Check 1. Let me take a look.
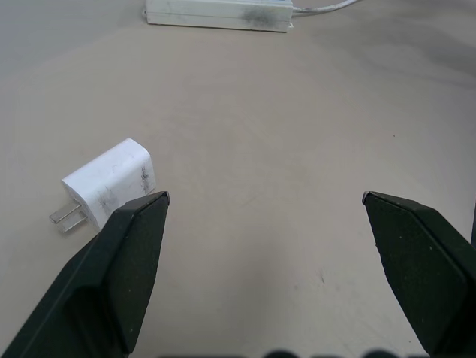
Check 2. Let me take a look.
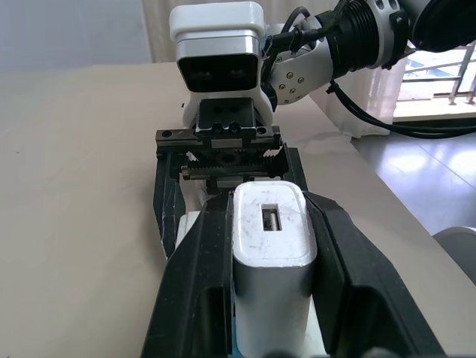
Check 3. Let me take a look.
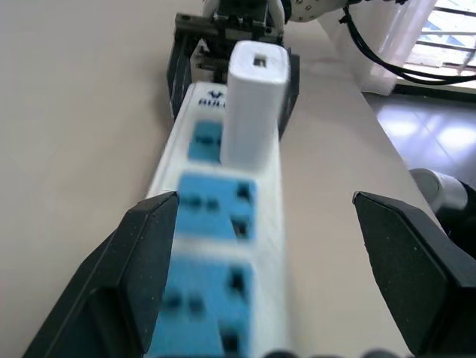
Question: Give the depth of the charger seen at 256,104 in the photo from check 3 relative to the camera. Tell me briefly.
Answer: 112 millimeters.

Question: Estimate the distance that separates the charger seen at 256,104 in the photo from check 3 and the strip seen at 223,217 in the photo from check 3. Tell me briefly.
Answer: Around 46 millimeters.

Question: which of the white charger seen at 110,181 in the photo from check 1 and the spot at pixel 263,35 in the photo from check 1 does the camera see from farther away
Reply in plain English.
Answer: The spot at pixel 263,35 in the photo from check 1, by depth.

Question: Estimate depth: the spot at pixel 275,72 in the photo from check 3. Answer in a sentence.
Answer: I'd say 109 millimeters.

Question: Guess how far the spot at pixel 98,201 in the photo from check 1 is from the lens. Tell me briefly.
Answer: Close to 146 millimeters.

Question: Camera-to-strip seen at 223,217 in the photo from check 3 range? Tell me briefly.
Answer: Around 120 millimeters.

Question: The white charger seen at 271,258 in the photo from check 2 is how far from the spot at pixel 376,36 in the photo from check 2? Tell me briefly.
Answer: ~233 millimeters

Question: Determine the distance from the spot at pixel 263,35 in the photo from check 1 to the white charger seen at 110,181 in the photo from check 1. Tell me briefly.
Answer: Around 252 millimeters.

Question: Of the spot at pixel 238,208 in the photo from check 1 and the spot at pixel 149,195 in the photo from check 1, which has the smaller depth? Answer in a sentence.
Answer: The spot at pixel 149,195 in the photo from check 1 is nearer.

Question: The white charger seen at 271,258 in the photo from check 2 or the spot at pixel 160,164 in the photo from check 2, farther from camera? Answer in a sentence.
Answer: The spot at pixel 160,164 in the photo from check 2 is the more distant one.

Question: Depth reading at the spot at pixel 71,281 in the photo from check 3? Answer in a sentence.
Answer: It's roughly 61 millimeters from the lens.

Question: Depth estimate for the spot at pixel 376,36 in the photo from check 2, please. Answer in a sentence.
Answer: The depth is 234 millimeters.

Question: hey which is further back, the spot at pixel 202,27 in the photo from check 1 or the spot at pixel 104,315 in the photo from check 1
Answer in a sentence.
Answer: The spot at pixel 202,27 in the photo from check 1, it's more distant.

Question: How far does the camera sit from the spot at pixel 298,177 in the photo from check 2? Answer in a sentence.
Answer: Its depth is about 157 millimeters.

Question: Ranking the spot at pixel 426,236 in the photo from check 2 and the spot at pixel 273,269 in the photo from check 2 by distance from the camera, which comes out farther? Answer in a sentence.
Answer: The spot at pixel 426,236 in the photo from check 2 is deeper.

